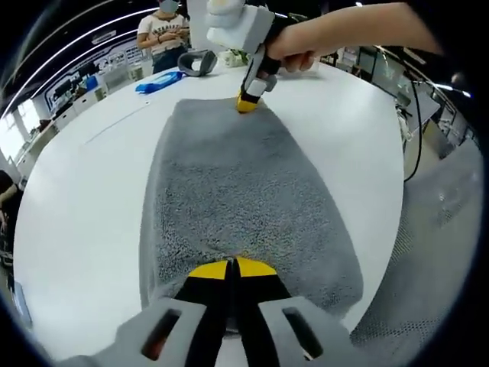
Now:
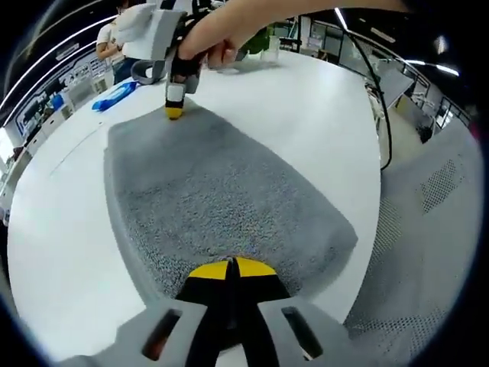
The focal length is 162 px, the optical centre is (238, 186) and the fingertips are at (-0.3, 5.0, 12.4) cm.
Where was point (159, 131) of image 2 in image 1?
[222, 119]
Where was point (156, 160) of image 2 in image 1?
[209, 144]
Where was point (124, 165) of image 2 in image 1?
[180, 138]
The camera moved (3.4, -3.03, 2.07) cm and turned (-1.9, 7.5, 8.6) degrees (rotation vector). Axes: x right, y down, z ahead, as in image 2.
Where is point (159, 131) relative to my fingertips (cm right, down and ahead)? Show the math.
Same point in image 1: (222, 119)
Lens distortion: too large to triangulate
Depth by eye ≈ 20.9 cm
Right of the camera ≈ -11.7 cm
Down from the camera ≈ -8.1 cm
From the fingertips = (right, down, depth) - fingertips = (-11.7, -8.1, 20.9) - (-0.3, 5.0, 12.4) = (-11.4, -13.1, 8.5) cm
If I closed now, would that point be between the fingertips? no
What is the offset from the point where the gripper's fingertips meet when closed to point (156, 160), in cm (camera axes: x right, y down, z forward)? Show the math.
Same point in image 1: (209, 144)
Lens distortion: too large to triangulate
Depth by eye ≈ 17.3 cm
Right of the camera ≈ -9.7 cm
Down from the camera ≈ -3.1 cm
From the fingertips = (right, down, depth) - fingertips = (-9.7, -3.1, 17.3) - (-0.3, 5.0, 12.4) = (-9.4, -8.1, 4.9) cm
If I closed now, would that point be between the fingertips? no
